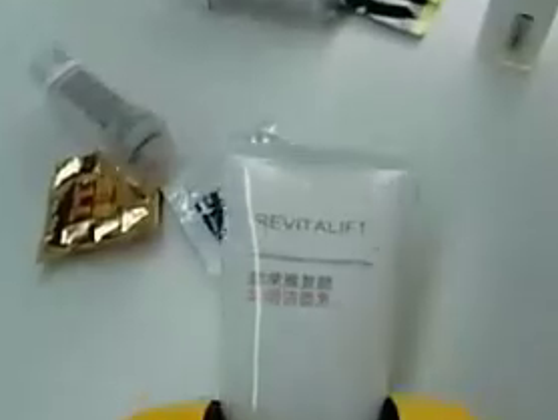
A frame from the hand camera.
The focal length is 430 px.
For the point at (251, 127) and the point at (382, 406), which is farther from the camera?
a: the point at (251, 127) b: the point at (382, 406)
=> a
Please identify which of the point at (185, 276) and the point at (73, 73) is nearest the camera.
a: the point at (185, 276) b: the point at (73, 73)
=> a
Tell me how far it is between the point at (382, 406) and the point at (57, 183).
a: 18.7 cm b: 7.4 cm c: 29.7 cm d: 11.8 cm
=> a
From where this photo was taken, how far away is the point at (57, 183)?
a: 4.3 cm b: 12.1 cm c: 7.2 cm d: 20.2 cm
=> d
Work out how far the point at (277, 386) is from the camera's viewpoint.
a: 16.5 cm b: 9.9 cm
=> b
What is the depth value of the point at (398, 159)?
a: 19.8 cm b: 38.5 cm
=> a
